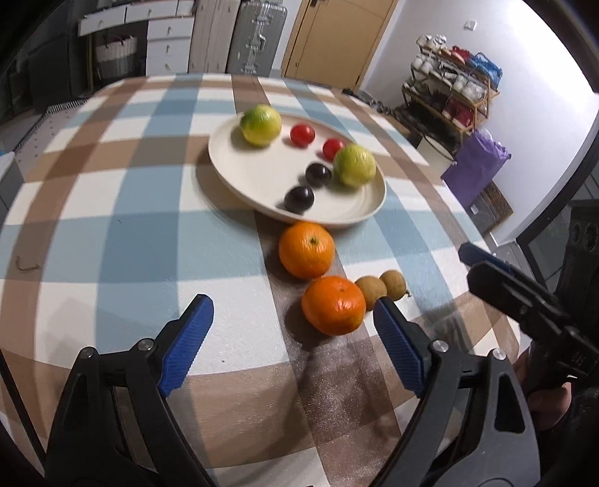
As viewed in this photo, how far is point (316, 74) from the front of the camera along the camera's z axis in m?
2.02

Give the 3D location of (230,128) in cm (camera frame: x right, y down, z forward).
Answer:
(-7.3, -12.3, 24.2)

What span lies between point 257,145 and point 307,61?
91.61 inches

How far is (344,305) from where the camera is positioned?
0.13m

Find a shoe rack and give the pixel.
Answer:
(453, 89)

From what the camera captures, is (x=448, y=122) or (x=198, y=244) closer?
(x=198, y=244)

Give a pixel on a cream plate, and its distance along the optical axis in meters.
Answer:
[258, 175], 0.226 meters

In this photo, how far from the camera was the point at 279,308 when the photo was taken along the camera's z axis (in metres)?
0.15

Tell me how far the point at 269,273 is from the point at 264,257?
14 millimetres

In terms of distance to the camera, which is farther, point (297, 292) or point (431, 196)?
point (431, 196)

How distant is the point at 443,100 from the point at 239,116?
167.5cm

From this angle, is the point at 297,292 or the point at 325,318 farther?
the point at 297,292

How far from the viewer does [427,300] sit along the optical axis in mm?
194

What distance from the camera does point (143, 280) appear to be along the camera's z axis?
0.13 m

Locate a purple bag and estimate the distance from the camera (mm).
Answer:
(476, 165), 985 mm

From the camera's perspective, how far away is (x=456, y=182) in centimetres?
113.4

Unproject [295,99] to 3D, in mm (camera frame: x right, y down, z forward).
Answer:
(5, -274, 412)

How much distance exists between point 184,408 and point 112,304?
8.3 cm

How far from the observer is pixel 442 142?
4.152 ft

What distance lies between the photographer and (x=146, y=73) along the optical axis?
1.17m
